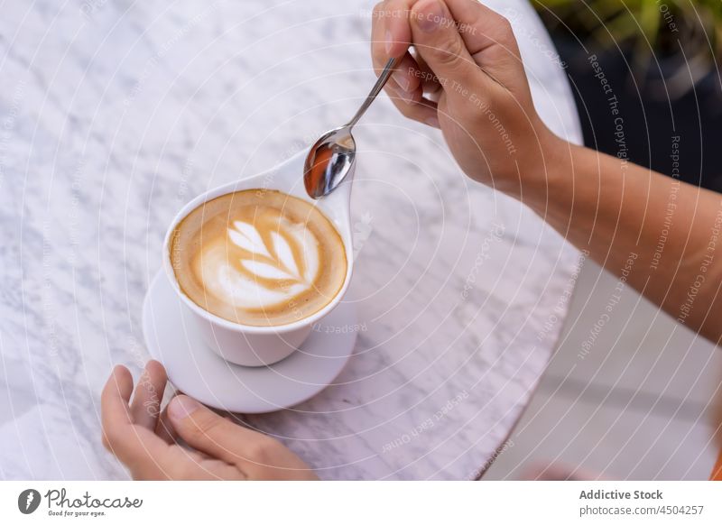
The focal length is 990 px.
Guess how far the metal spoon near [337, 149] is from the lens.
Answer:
53.9 cm
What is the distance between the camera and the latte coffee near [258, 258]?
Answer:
50.4 cm
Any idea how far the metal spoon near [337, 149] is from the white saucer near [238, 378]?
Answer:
13.4 cm
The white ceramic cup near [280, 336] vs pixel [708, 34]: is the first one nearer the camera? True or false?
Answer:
true
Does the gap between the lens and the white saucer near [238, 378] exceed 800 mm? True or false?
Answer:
false
